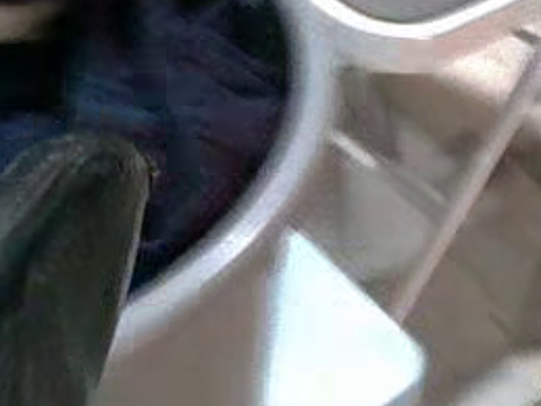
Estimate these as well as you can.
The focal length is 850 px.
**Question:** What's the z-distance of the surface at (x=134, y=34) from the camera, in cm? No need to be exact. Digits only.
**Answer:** 31

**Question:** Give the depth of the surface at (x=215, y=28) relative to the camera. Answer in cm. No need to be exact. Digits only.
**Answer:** 35

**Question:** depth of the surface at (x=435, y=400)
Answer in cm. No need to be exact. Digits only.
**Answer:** 90

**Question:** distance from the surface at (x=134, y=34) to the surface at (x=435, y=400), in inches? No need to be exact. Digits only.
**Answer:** 27

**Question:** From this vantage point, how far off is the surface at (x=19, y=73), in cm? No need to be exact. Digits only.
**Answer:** 29

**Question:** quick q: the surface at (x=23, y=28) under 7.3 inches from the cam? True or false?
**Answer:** false

